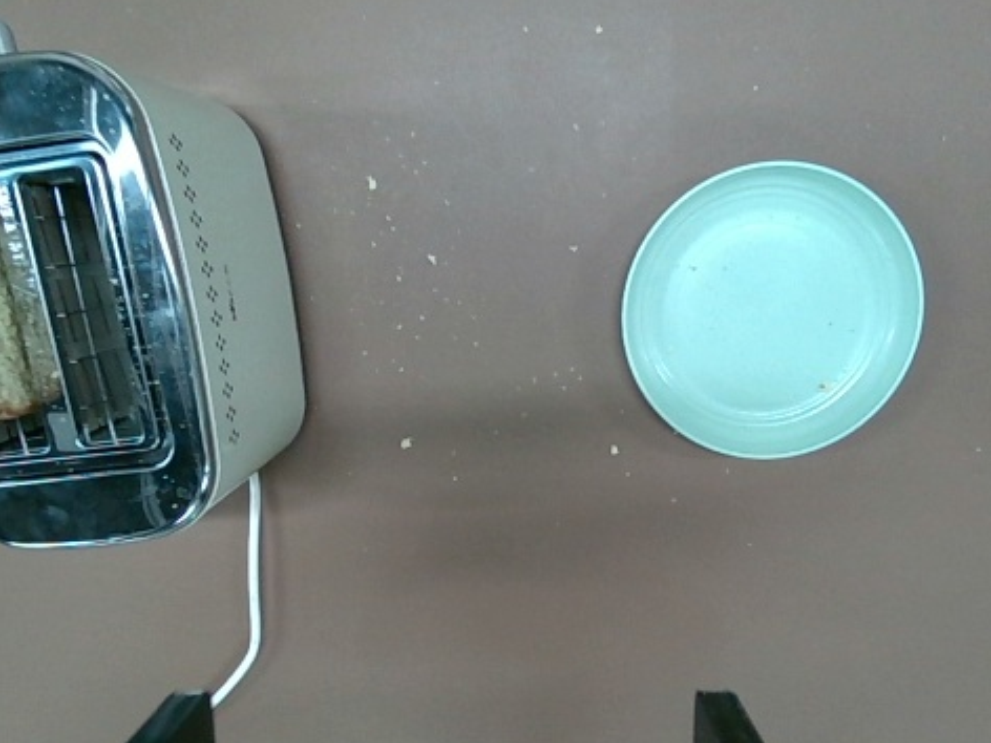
<question>Which half of a mirrored copy of this photo contains the toaster, right or left?</question>
<answer>right</answer>
<question>Hit the toaster sideways toward the nearest side edge of the frame. Which way is that, left or right?</question>
<answer>left</answer>
